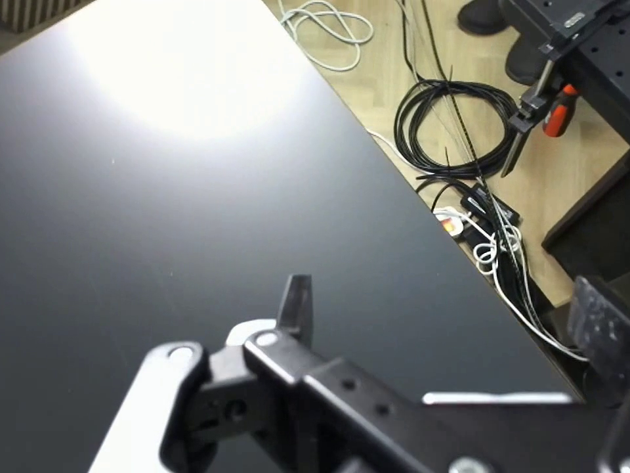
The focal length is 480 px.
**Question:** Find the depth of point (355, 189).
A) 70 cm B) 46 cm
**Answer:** B) 46 cm

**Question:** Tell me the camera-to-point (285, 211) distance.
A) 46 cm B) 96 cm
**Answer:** A) 46 cm

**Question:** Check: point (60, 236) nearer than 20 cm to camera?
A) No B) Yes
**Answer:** A) No

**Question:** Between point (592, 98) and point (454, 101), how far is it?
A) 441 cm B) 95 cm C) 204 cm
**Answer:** B) 95 cm

